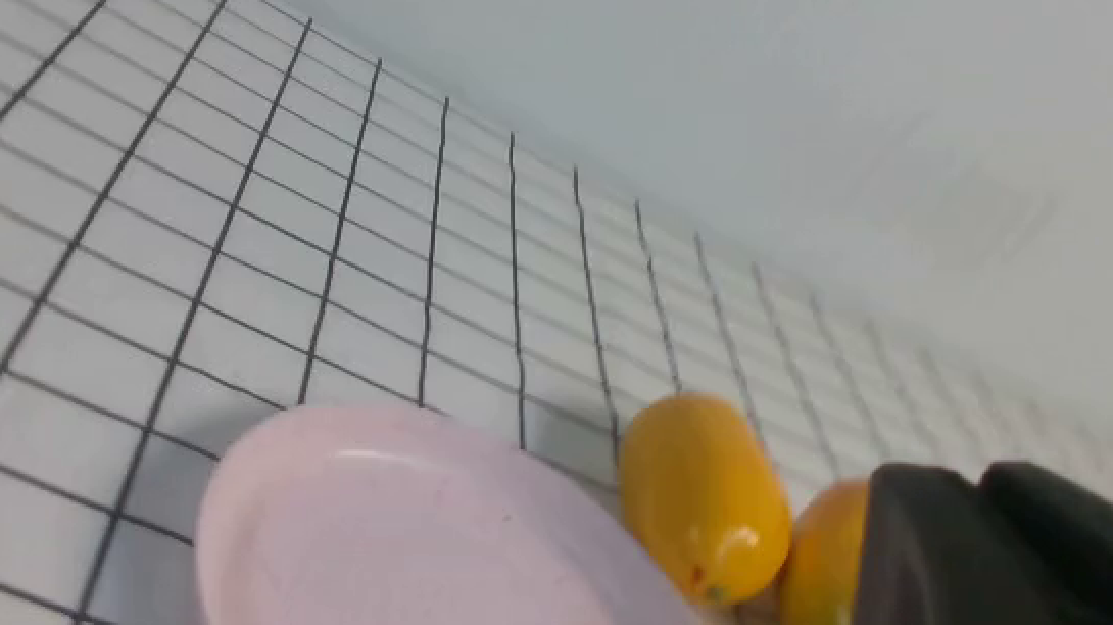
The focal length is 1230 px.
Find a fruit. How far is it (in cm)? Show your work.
Position in the image: (703, 503)
Opposite edges: (648, 406), (755, 592)
Size in pixels = sqrt((755 - 648)**2 + (592 - 406)**2) = 215 px
Real size ~ 8.9 cm
Depth = focal length * real size / size in pixels = 1230 * 8.9 / 215 = 50.9 cm
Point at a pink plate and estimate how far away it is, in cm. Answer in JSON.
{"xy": [423, 603], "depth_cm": 40.0}
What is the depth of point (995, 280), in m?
0.83
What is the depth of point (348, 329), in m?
0.51
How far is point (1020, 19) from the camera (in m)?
0.73
